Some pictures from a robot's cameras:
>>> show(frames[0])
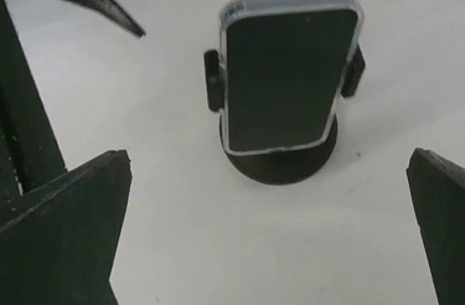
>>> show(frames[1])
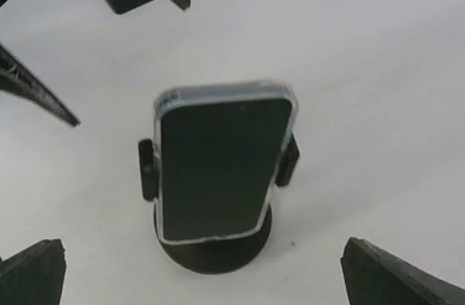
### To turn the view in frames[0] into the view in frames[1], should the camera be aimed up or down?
Up.

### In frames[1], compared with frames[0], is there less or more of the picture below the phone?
Less.

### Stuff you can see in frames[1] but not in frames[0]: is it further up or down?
Up.

